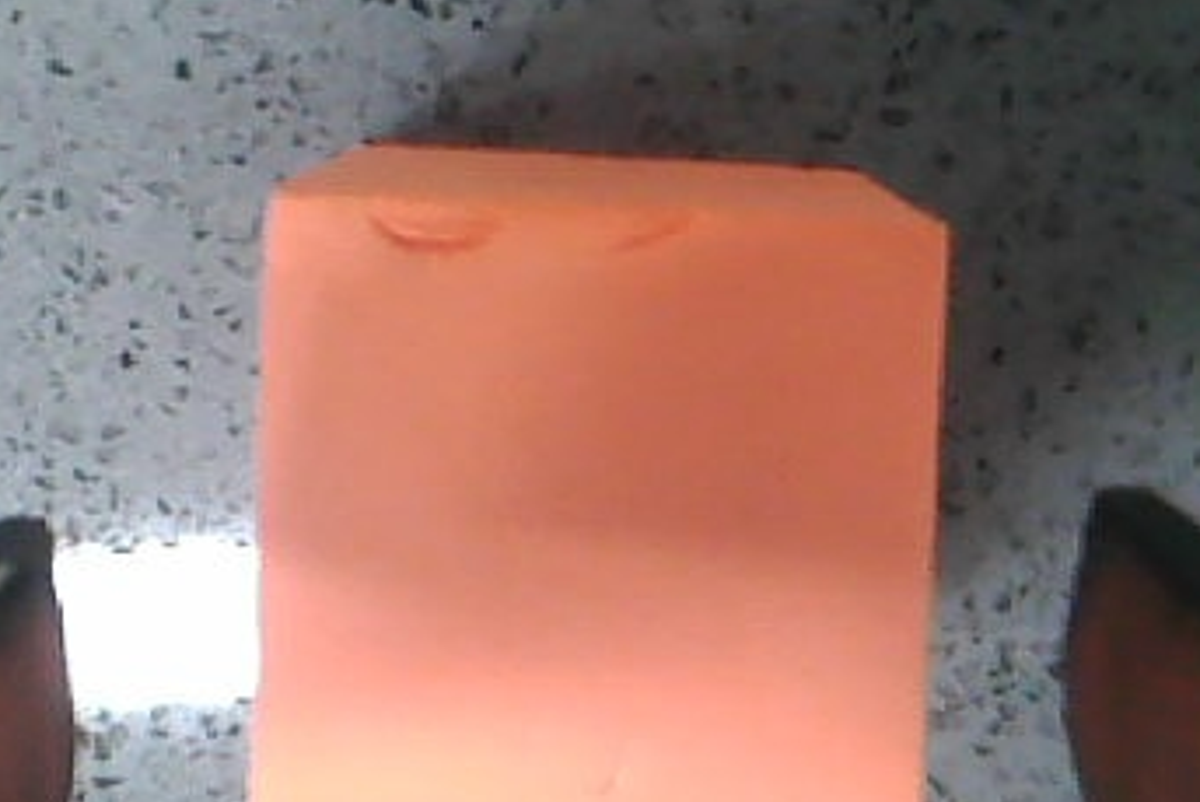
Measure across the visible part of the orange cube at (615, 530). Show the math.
Physical span ≈ 5.9 cm
Edges: (261, 514), (932, 546)
Apparent span = √((932 − 261)² + (546 − 514)²) = 672 px
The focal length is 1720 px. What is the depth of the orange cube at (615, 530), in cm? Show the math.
Distance = focal length × physical span / apparent span = 1720 × 5.9 / 672 = 15.1 cm
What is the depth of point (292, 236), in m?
0.15
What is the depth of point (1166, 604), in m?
0.10
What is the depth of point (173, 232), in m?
0.21
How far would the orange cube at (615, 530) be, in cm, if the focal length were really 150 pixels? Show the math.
Distance = focal length × physical span / apparent span = 150 × 5.9 / 672 = 1.3 cm
